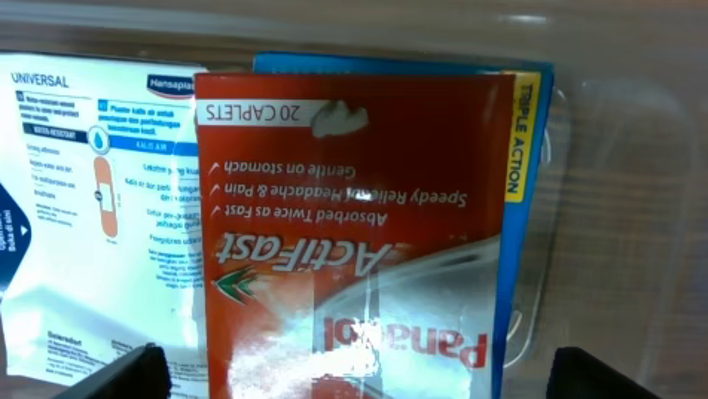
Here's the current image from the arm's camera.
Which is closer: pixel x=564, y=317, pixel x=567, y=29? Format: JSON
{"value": "pixel x=567, y=29"}
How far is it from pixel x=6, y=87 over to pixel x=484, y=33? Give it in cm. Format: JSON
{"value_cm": 14.1}
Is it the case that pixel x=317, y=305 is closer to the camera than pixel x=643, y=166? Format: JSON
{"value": true}
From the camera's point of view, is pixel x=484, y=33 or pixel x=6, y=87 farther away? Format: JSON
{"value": "pixel x=484, y=33"}
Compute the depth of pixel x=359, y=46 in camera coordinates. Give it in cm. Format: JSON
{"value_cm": 15.9}
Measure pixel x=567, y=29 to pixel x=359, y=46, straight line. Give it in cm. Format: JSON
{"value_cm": 6.5}
